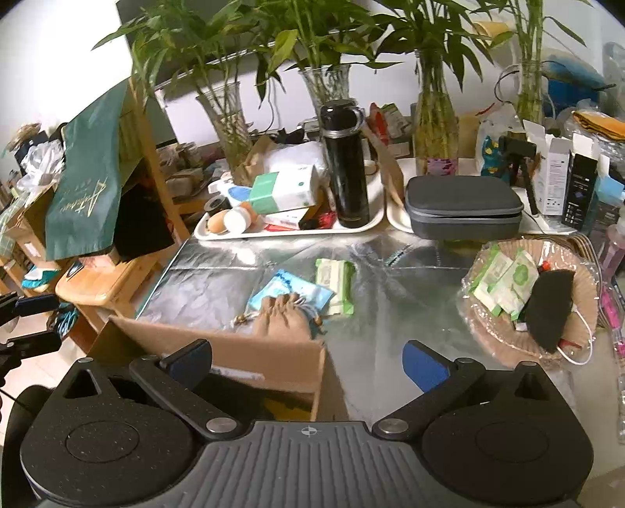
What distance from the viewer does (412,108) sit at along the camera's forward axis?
0.73 meters

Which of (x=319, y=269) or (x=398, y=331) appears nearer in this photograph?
(x=398, y=331)

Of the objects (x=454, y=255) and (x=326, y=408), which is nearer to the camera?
(x=326, y=408)

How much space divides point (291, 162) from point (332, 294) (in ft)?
1.15

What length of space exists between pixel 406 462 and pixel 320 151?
68.0 cm

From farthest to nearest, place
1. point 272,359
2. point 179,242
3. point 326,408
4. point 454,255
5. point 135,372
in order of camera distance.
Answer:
point 179,242
point 454,255
point 272,359
point 326,408
point 135,372

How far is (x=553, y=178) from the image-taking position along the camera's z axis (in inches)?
15.20

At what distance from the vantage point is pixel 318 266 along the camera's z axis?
490 mm

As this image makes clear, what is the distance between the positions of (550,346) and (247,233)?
1.879 ft

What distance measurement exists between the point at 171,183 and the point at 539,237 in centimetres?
115.1

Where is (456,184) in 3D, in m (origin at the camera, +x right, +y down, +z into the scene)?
(0.264, -0.158, 0.466)

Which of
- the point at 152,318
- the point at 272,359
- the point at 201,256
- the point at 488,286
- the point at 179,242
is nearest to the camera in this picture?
the point at 272,359

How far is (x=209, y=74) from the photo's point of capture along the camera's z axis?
1.723 ft

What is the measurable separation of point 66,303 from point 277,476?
1.28m

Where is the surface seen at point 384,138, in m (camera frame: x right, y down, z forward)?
(0.234, -0.417, 0.833)

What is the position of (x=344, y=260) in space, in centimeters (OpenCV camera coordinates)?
(6.1, -2.0, 50.7)

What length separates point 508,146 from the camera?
0.43m

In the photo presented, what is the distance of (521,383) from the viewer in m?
0.07

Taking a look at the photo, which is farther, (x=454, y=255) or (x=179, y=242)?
(x=179, y=242)

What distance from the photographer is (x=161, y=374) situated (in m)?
0.08

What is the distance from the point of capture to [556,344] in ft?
0.85

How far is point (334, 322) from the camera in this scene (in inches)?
16.57

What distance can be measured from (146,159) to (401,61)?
3.003 feet
